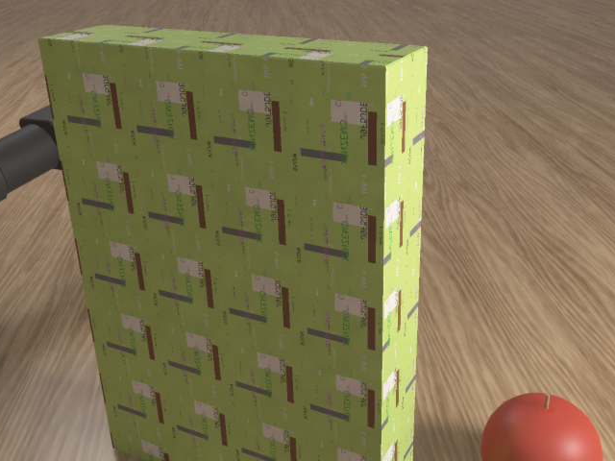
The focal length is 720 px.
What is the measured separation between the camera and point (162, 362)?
1.537 feet

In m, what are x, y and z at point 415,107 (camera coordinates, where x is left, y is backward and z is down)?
(-0.054, -0.360, -0.062)

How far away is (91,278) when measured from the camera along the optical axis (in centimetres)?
47.0

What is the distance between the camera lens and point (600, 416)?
54.4 cm

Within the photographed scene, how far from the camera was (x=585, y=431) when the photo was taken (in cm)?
43.8

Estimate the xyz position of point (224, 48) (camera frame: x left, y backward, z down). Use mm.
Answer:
(42, -367, -93)

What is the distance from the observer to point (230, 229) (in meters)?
0.40

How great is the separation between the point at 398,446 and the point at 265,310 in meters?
0.12

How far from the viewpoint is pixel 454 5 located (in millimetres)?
2799

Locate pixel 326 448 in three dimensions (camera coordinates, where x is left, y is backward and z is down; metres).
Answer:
(-0.011, -0.427, 0.130)

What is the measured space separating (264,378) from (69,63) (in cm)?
21.3

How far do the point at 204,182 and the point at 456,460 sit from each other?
275mm

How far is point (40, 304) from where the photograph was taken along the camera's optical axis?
0.73m

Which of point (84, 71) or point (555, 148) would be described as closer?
point (84, 71)

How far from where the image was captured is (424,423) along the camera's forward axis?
54.6cm

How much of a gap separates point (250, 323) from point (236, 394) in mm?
57

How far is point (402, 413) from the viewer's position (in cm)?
43.0

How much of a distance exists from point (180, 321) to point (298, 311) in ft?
0.29

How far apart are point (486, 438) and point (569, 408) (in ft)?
0.18
